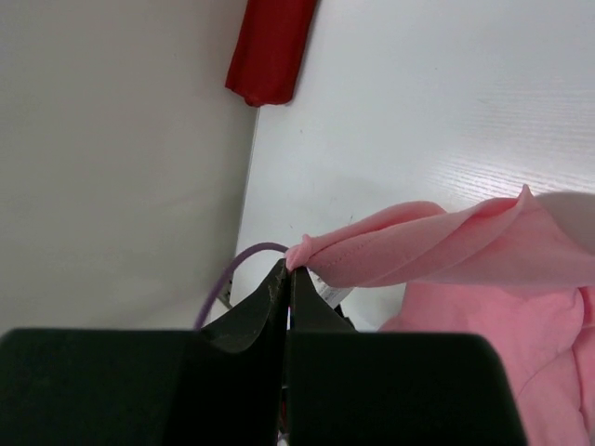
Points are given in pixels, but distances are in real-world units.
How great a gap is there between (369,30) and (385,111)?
0.425 ft

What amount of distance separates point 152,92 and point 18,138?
0.752ft

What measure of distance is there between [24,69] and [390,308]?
0.659 metres

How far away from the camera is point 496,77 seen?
384 mm

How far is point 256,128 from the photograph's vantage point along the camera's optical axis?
0.772 metres

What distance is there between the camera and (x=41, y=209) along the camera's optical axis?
62.5cm

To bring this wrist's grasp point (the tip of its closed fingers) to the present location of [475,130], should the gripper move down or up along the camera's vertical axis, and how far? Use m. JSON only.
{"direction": "up", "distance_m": 0.119}

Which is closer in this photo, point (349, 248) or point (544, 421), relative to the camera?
point (349, 248)

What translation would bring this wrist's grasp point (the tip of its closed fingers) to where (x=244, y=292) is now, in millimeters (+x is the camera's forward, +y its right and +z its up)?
(650, -127, -138)

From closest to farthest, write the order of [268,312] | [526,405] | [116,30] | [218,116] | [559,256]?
[268,312] → [559,256] → [526,405] → [116,30] → [218,116]

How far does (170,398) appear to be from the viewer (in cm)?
3.0

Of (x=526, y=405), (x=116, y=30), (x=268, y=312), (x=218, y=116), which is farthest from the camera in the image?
(x=218, y=116)

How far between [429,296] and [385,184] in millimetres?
165

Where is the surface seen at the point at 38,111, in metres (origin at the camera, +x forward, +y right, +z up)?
(0.585, -0.434, 0.176)

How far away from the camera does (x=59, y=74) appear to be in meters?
0.588

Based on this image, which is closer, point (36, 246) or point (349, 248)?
point (349, 248)

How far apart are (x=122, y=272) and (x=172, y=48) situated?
454 millimetres

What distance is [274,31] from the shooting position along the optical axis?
25.61 inches

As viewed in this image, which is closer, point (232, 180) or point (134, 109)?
point (134, 109)

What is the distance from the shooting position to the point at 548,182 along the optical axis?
1.133 feet

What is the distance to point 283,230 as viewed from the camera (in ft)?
2.256

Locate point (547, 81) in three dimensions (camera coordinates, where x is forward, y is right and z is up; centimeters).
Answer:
(34.7, 23.2, 13.4)

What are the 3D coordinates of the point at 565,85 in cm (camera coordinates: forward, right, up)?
(33.5, 24.2, 12.6)

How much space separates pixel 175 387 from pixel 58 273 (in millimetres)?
785

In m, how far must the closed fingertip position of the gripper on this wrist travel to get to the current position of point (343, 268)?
0.023

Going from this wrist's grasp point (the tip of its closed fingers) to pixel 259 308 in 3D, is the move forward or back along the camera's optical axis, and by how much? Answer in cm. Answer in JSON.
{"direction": "back", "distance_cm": 5.6}

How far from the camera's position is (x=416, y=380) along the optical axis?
31 mm
